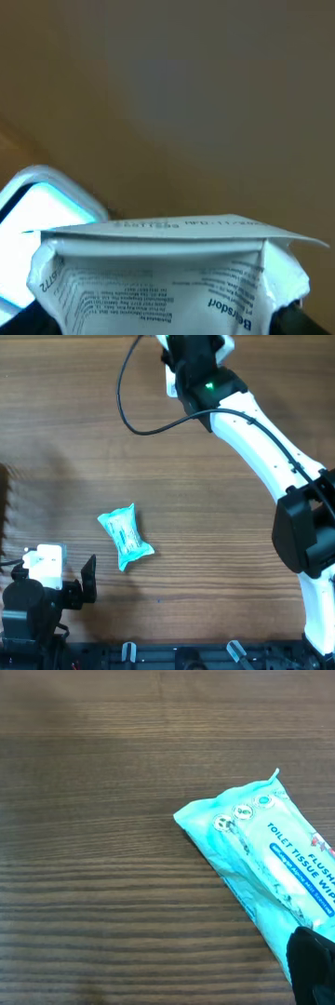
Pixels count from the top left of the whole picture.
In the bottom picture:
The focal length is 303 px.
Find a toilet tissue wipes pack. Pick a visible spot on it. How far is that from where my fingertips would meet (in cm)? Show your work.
Where the fingertips would meet: pixel (131, 944), depth ≈ 9.5 cm
Toilet tissue wipes pack: pixel (283, 864), depth ≈ 17.9 cm
Ahead = object depth - fingertip depth = 17.9 - 9.5 = 8.4 cm
Right of the fingertips ≈ 8.9 cm
Down from the fingertips ≈ -1.8 cm
Straight-line distance = √(ahead² + right² + down²) = √(8.4² + 8.9² + (-1.8)²) = 12.4 cm
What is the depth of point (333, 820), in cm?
24.4
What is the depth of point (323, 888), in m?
0.168
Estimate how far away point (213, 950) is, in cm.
18.9
